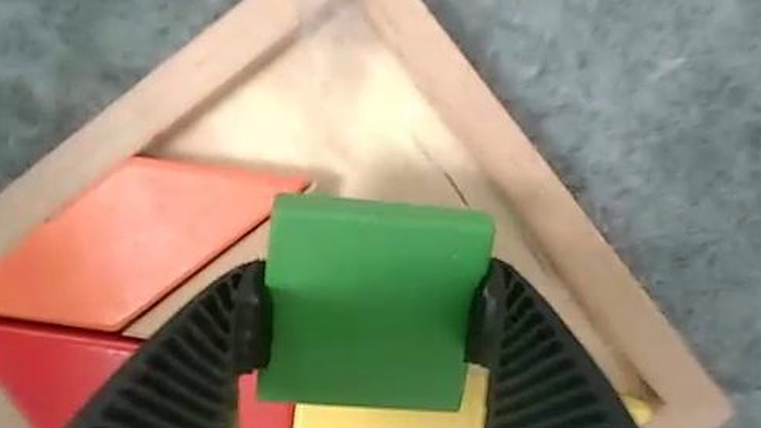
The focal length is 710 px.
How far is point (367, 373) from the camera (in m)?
0.120
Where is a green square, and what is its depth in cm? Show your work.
Position in the image: (378, 299)
Edges: (269, 296), (470, 314)
Apparent span = sqrt((470 - 269)^2 + (314 - 296)^2) = 202 px
True span: about 3.3 cm
Depth = focal length * true span / apparent span = 710 * 3.3 / 202 = 11.6 cm
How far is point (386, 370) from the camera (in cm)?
12.0
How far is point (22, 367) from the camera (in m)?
0.156
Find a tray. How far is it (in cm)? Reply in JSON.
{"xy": [510, 173], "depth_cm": 15.7}
